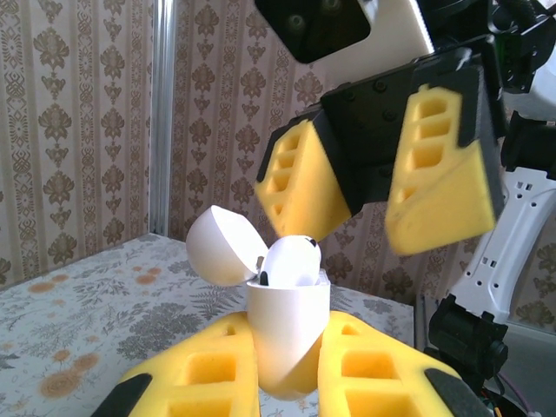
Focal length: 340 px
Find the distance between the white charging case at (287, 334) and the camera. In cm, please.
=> 7.7cm
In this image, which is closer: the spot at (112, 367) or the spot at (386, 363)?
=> The spot at (386, 363)
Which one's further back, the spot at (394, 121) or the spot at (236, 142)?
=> The spot at (236, 142)
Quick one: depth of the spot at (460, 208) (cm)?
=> 10.7cm
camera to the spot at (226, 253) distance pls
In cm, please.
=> 8.0cm
